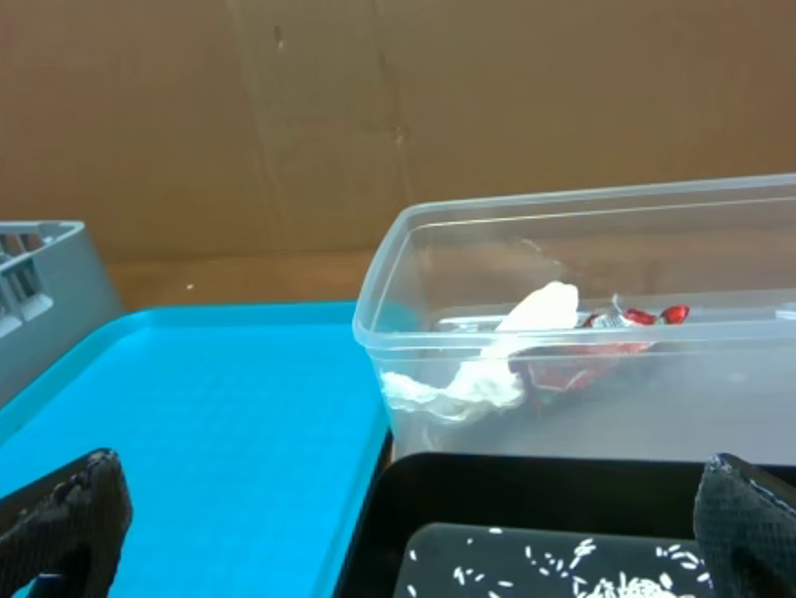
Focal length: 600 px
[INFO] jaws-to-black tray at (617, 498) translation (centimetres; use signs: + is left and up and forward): -9.8, -14.6, +13.9
